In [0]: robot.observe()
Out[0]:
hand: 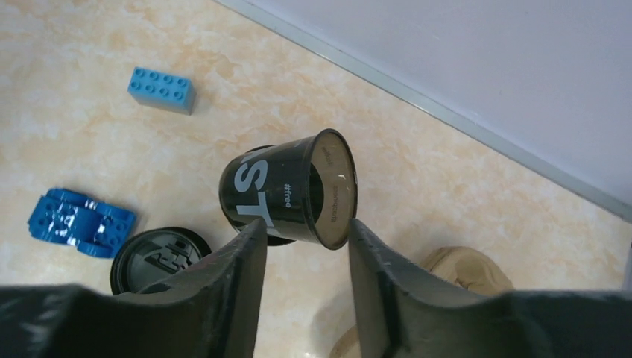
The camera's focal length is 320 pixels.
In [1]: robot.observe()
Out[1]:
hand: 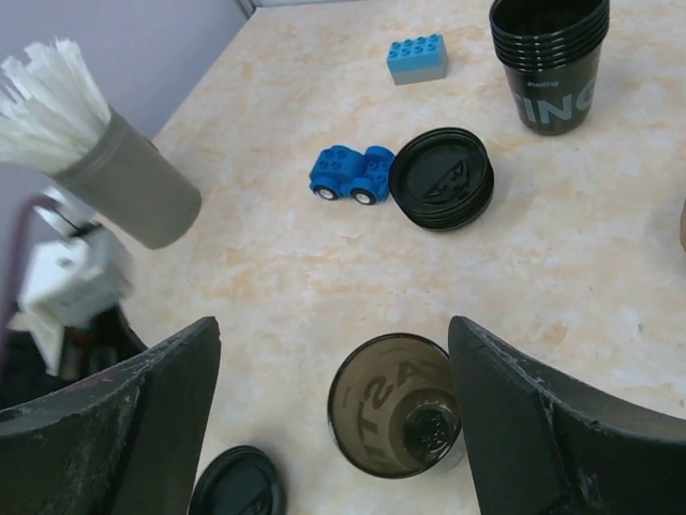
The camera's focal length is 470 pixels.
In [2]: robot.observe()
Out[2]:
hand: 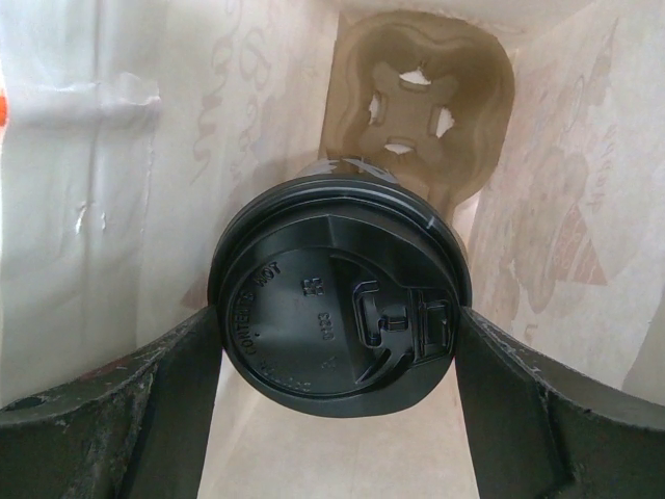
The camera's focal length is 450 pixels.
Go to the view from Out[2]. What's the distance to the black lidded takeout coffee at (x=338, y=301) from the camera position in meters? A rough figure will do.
about 0.14 m

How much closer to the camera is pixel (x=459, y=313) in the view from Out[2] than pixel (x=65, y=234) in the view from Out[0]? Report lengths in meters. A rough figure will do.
0.20 m

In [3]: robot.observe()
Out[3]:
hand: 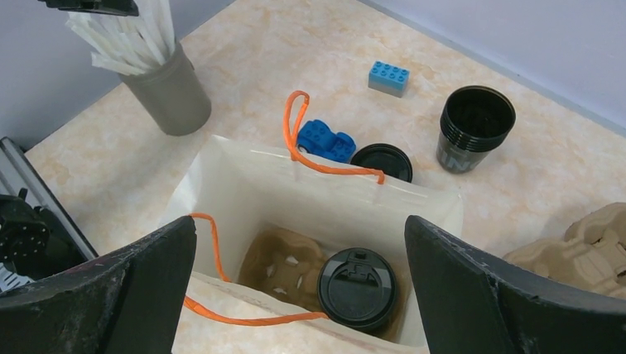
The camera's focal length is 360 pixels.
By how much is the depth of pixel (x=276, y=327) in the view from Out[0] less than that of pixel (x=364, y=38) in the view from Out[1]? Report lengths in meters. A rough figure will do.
0.29 m

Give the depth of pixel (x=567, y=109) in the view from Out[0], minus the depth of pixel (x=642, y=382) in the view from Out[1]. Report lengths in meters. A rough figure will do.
0.06 m

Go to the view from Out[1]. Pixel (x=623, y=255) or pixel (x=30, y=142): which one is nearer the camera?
pixel (x=623, y=255)

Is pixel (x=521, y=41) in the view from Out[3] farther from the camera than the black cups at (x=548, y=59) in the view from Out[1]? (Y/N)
Y

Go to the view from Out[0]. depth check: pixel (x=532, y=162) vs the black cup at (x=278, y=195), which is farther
pixel (x=532, y=162)

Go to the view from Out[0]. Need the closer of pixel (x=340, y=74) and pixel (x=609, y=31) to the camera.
pixel (x=609, y=31)

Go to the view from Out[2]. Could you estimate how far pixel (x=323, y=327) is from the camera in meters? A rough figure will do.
about 0.14 m

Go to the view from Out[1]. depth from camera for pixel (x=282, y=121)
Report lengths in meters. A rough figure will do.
about 0.65 m

